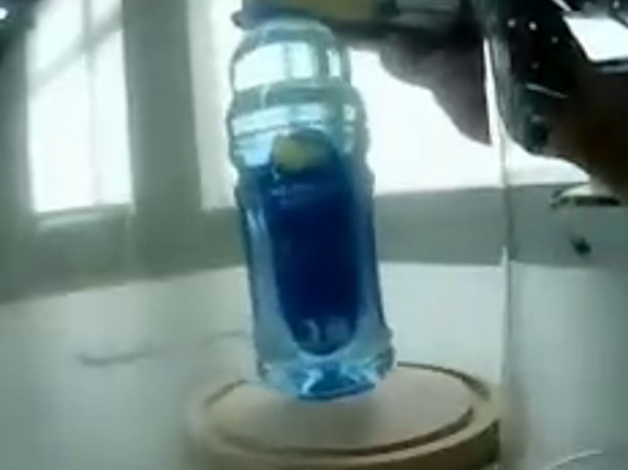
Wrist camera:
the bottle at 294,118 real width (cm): 6.1
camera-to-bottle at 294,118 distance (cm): 24.7
